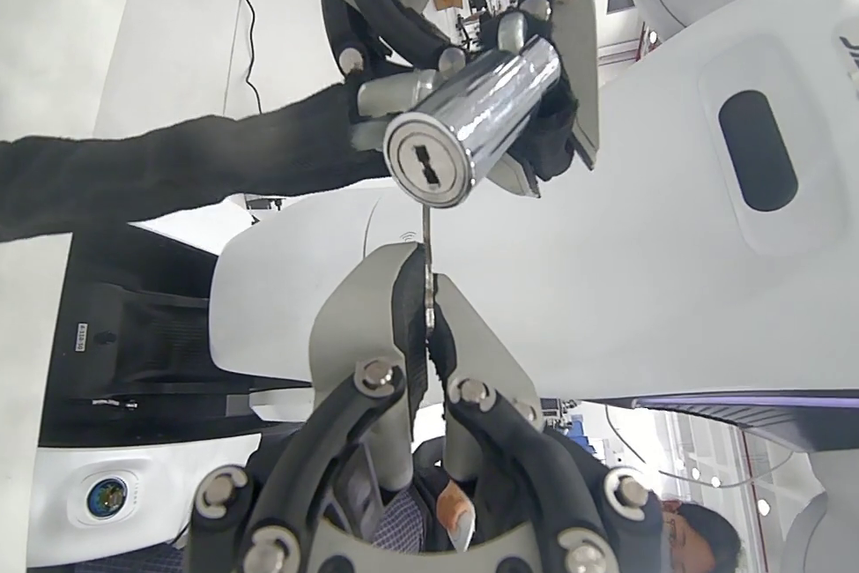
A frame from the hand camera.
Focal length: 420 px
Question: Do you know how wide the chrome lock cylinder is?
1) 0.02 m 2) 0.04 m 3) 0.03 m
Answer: 1

